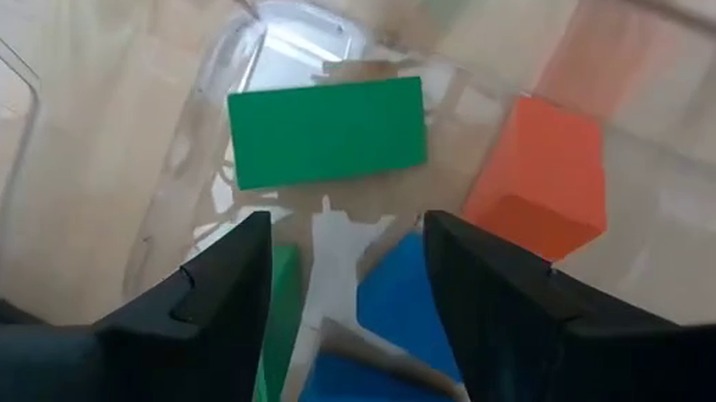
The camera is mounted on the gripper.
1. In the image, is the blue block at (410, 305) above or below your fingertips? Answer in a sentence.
In the image, the blue block at (410, 305) is below the fingertips.
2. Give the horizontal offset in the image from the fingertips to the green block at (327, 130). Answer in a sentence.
That's 2 millimetres to the left.
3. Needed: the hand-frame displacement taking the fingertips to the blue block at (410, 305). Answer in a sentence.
The move is 29 millimetres to the right, 48 millimetres down and 35 millimetres forward.
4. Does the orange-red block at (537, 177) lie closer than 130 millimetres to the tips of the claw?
yes
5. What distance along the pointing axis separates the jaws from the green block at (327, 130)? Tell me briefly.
About 42 millimetres, forward only.
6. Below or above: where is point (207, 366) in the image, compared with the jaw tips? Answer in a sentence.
In the image, point (207, 366) is below the jaw tips.
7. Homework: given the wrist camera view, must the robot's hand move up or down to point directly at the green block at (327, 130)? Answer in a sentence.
The gripper should go up.
